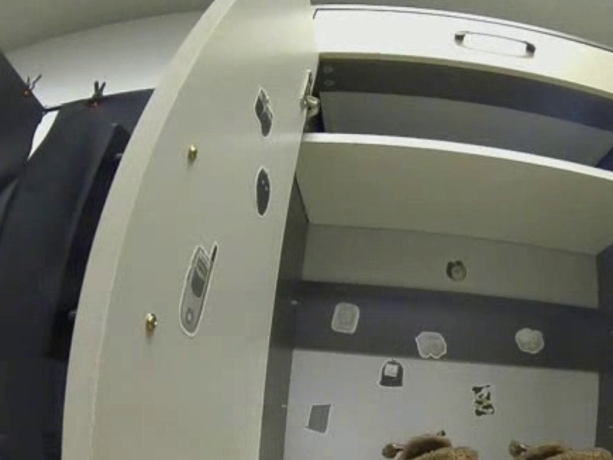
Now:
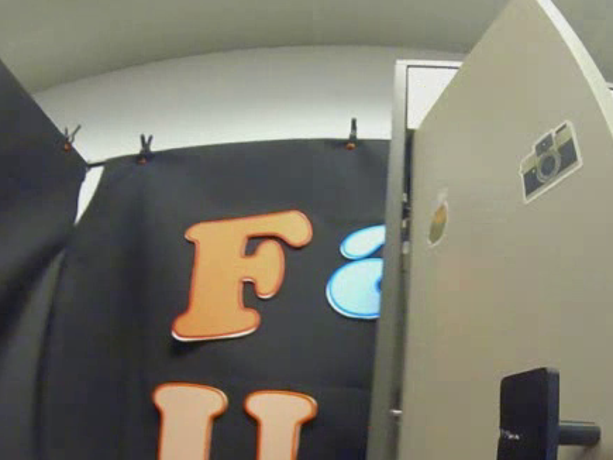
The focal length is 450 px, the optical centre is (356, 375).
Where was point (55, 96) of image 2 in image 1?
[25, 52]
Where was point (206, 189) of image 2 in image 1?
hidden
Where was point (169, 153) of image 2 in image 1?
[119, 96]
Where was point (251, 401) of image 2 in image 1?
hidden
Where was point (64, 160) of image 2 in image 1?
[23, 104]
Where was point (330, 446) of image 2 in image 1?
hidden
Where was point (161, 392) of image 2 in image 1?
hidden
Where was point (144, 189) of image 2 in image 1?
[93, 128]
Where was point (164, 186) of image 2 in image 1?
[111, 126]
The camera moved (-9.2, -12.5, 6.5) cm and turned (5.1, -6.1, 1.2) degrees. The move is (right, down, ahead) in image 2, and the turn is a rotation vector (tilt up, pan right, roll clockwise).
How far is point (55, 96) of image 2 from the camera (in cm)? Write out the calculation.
Match in image 1: (25, 52)
Lens distortion: too large to triangulate
Estimated depth ≈ 187.7 cm
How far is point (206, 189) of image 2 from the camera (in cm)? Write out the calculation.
Match in image 1: hidden, so can't triangulate
Estimated depth ≈ 102.8 cm
